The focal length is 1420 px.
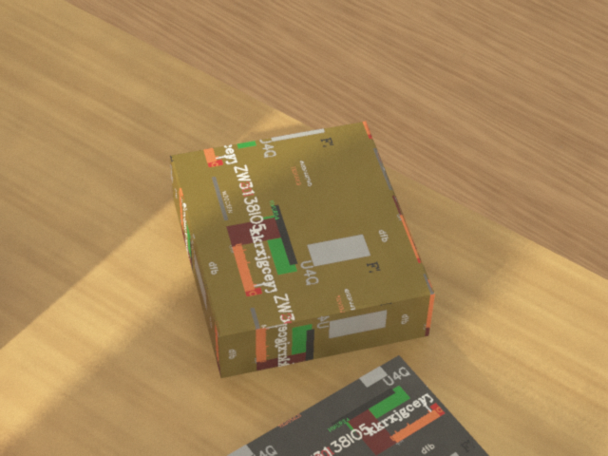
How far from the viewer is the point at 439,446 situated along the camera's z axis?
1.575ft

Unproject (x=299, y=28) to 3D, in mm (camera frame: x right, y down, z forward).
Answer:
(-5, -216, 1543)

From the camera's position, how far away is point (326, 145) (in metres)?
0.55

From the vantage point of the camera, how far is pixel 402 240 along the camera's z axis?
52.3 cm

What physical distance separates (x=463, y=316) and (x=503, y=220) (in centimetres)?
84.8

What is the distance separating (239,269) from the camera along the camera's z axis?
0.51 meters

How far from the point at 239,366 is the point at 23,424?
3.11 inches

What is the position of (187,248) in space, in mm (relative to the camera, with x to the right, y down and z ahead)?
(-45, 8, 548)

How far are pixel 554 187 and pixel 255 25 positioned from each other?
37.9cm

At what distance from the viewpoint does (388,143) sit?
143.5 centimetres

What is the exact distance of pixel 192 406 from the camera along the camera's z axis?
50.8 cm

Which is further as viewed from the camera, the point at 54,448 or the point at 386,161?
the point at 386,161

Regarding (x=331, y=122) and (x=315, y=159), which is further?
(x=331, y=122)

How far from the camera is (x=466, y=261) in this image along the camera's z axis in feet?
1.81

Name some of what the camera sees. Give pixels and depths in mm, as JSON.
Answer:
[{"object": "box", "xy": [299, 249], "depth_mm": 520}]

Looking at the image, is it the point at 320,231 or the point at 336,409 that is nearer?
the point at 336,409

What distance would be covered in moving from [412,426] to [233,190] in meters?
0.12

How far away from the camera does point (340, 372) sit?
518mm
